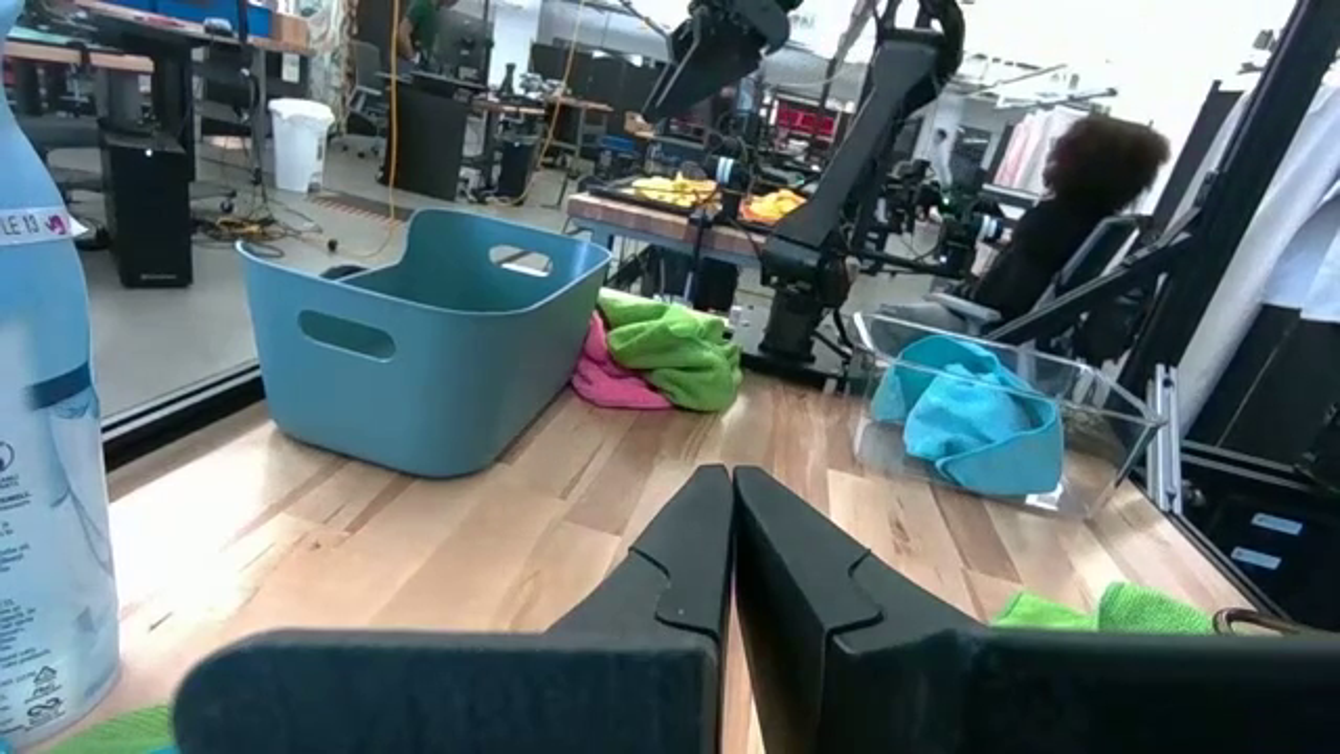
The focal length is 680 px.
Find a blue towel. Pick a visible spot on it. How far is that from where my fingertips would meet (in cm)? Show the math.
Where the fingertips would meet: at (737, 501), depth ~ 11.0 cm
Blue towel: at (978, 422), depth ~ 56.0 cm
Forward = object depth - fingertip depth = 56.0 - 11.0 = 45.0 cm
Right of the fingertips ~ 24.2 cm
Down from the fingertips ~ 1.3 cm
Total distance = sqrt(forward**2 + right**2 + down**2) = sqrt(45.0**2 + 24.2**2 + 1.3**2) = 51.1 cm
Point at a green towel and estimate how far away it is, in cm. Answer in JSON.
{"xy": [666, 338], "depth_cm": 60.3}
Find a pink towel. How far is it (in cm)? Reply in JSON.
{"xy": [608, 386], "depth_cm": 59.3}
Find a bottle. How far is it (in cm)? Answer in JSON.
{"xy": [57, 585], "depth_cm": 22.1}
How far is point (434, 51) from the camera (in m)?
4.878
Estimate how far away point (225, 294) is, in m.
3.002
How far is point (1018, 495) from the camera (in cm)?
56.9
